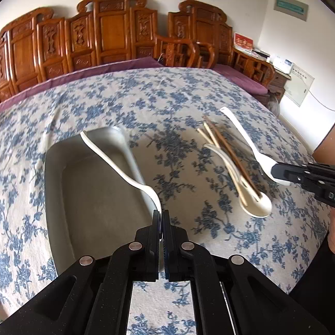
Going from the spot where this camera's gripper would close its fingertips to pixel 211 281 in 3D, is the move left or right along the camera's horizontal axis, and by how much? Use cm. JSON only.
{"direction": "right", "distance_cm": 2.4}

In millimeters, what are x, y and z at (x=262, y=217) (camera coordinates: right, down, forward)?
(158, 79, 218)

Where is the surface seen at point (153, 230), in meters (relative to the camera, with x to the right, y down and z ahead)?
(-0.009, 0.040, 0.094)

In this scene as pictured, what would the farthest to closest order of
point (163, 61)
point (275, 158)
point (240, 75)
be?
point (240, 75) > point (163, 61) > point (275, 158)

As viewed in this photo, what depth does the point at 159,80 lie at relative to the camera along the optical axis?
48.3 cm

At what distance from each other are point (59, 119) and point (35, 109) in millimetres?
161

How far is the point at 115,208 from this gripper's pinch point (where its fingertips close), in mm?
99

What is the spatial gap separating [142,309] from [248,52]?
6.722ft

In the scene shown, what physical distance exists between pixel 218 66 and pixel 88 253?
57.98 inches

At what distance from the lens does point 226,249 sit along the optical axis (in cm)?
18.4

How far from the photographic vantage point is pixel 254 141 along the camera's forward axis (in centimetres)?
34.0

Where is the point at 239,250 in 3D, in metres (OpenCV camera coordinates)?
(0.103, 0.115, 0.185)

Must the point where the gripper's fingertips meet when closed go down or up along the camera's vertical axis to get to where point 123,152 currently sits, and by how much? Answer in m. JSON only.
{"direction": "up", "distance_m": 0.066}

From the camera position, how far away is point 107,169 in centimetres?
23.7

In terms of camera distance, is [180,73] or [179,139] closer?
[179,139]

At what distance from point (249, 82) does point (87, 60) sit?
121.2 cm

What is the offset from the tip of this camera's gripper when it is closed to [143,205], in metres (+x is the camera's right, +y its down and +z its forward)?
(-0.027, 0.010, 0.083)

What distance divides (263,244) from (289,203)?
0.118 m

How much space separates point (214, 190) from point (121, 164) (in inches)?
6.05

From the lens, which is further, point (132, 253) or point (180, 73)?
point (180, 73)

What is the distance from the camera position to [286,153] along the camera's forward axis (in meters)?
0.342

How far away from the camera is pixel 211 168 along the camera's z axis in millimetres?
269

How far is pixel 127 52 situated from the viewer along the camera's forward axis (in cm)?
94.5

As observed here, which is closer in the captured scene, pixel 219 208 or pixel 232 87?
pixel 219 208

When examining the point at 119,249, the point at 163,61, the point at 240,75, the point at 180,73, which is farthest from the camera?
the point at 240,75

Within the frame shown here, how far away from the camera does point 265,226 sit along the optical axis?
21.0 cm

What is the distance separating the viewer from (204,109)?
0.392 m
